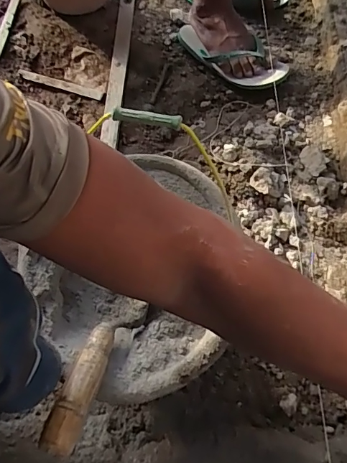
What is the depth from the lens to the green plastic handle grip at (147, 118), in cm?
45.6
